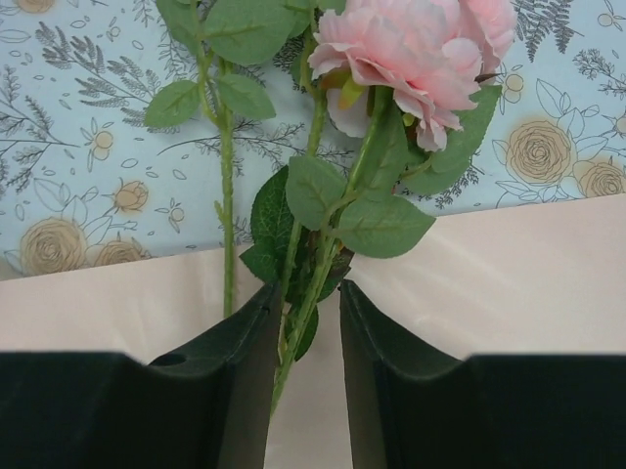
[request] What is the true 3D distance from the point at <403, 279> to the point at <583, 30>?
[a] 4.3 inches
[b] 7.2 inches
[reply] b
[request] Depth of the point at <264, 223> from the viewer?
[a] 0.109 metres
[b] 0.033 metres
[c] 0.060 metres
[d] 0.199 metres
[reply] d
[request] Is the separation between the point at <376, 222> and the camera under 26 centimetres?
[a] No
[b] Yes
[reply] b
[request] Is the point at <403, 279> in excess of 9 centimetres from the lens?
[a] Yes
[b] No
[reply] a
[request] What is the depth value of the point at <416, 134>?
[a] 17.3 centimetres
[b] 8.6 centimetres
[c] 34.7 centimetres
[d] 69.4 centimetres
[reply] a
